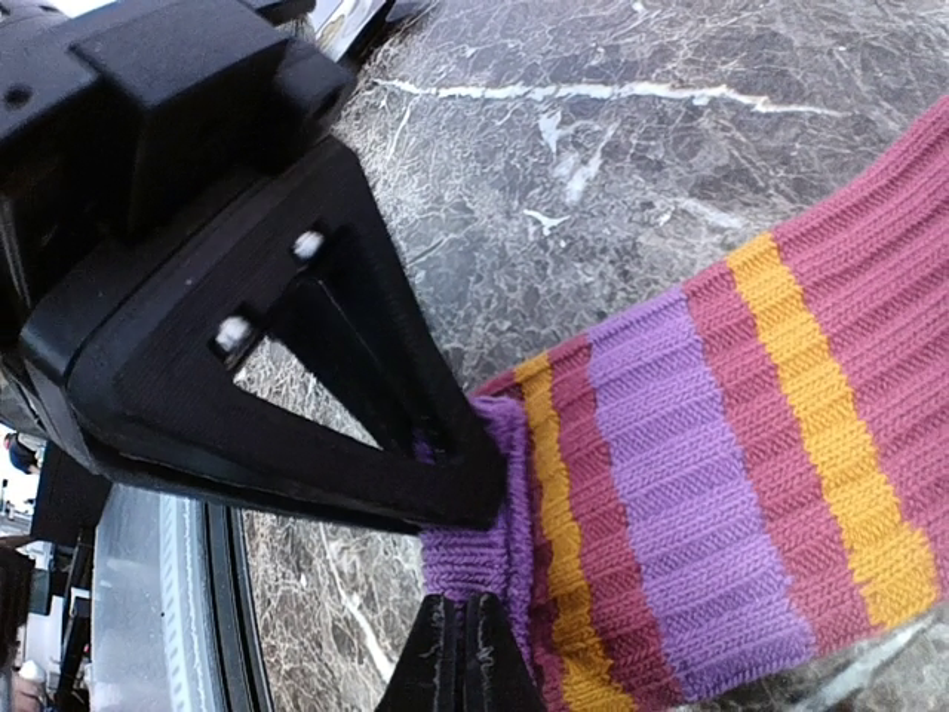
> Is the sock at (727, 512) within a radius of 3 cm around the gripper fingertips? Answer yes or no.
no
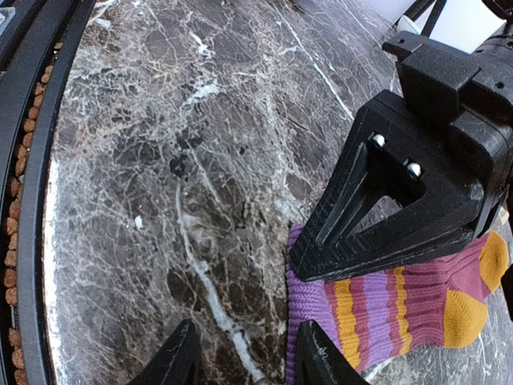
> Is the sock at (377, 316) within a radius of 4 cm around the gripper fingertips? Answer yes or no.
no
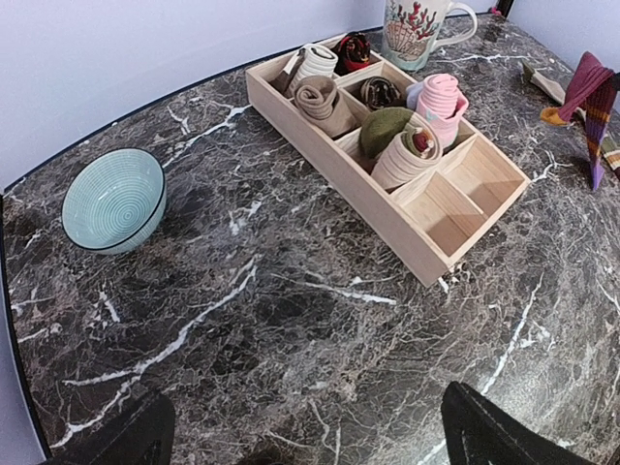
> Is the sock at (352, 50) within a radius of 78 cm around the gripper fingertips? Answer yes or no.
yes
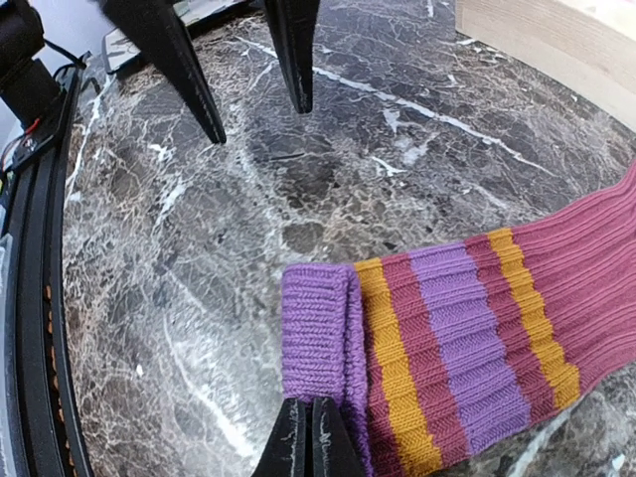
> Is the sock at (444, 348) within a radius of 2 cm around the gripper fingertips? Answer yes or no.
no
